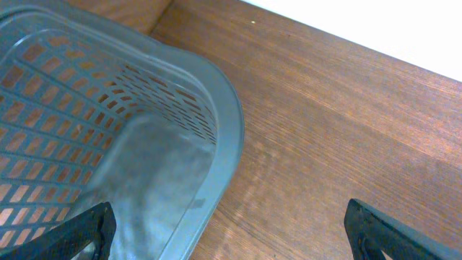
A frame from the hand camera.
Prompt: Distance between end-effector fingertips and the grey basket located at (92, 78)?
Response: About 13.7 in.

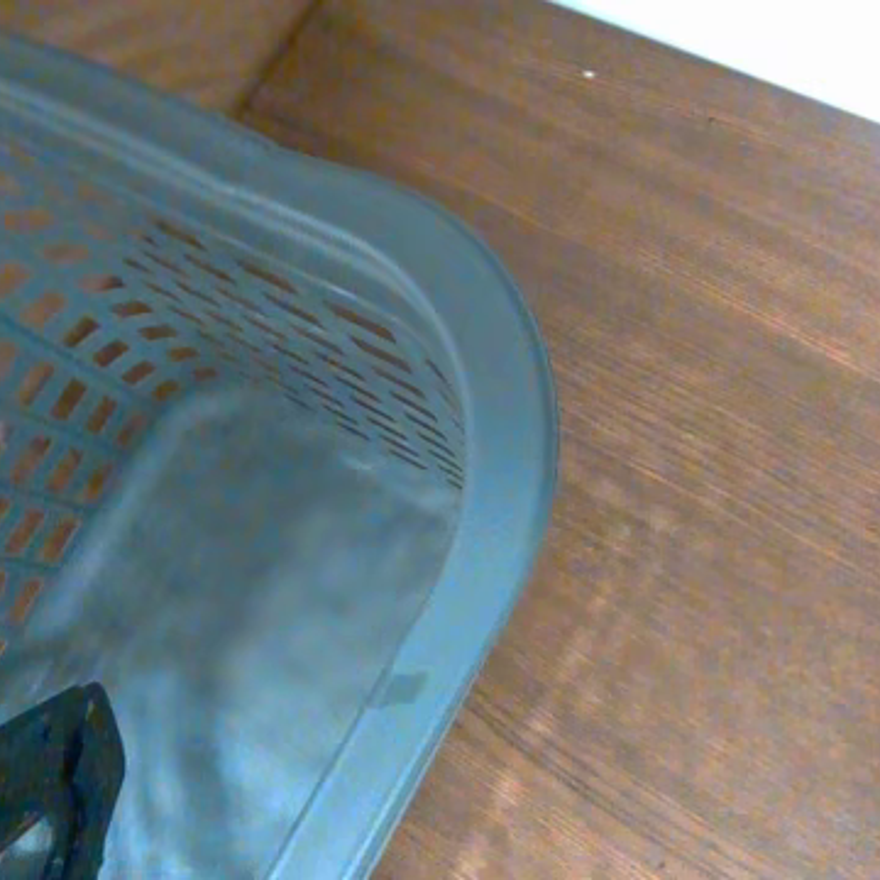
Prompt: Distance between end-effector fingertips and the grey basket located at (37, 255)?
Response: About 13.6 in.

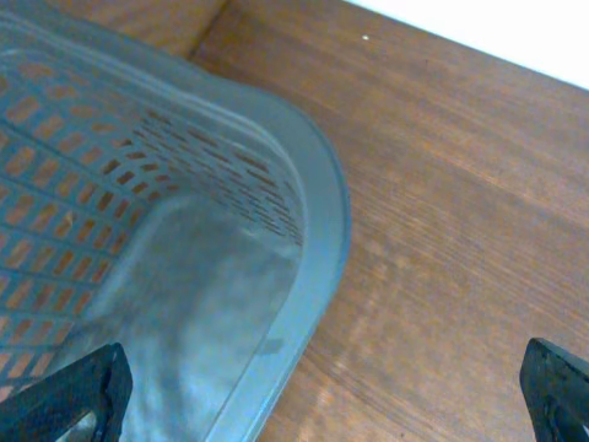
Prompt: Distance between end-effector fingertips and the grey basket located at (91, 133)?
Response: About 13.7 in.

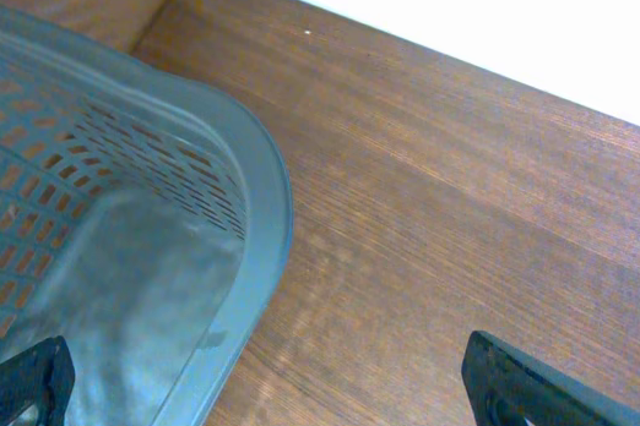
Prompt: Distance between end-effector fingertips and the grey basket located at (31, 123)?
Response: About 13.5 in.

